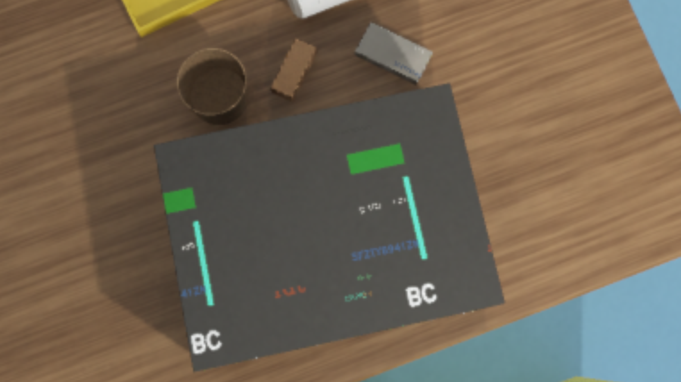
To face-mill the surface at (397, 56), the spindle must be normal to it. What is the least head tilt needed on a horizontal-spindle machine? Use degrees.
approx. 90°

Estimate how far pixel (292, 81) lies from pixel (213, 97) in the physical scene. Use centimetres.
approx. 7.3 centimeters

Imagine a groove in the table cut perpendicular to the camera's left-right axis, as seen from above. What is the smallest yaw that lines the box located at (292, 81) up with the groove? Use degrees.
approx. 26°

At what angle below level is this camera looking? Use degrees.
approx. 81°

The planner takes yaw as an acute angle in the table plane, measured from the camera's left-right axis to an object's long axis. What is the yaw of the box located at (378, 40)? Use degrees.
approx. 27°

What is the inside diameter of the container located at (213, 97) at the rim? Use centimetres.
approx. 5.6 centimeters

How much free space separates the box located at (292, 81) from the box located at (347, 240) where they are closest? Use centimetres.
approx. 3.7 centimeters

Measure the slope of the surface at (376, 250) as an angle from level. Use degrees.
approx. 0°

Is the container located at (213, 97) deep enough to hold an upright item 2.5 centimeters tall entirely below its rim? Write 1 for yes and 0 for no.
1

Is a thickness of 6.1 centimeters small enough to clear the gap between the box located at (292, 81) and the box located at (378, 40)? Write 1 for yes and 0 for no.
0

